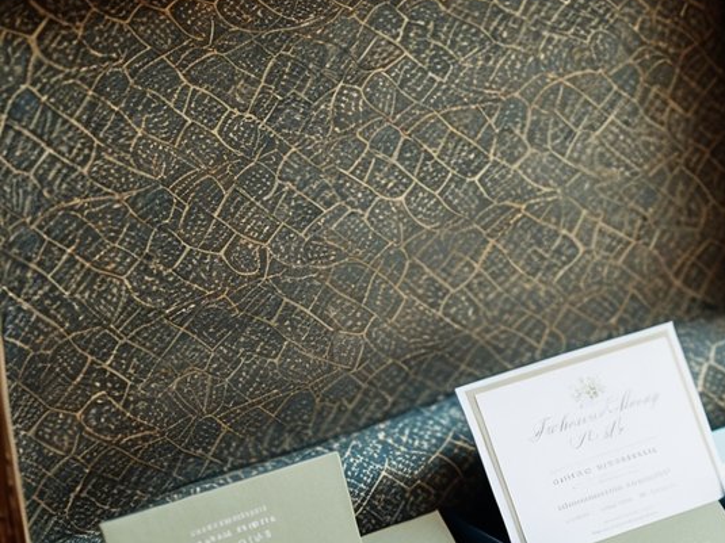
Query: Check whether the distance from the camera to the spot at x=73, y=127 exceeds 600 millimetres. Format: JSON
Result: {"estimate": true}
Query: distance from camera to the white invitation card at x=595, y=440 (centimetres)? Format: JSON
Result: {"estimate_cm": 138.4}
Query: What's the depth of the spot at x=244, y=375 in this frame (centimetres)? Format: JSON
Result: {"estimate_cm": 137.0}
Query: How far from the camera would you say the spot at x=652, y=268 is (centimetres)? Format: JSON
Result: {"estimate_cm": 151.1}
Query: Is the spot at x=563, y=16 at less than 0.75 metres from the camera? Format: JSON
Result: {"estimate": false}
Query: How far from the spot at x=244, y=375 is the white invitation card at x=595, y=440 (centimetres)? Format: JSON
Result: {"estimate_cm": 17.5}
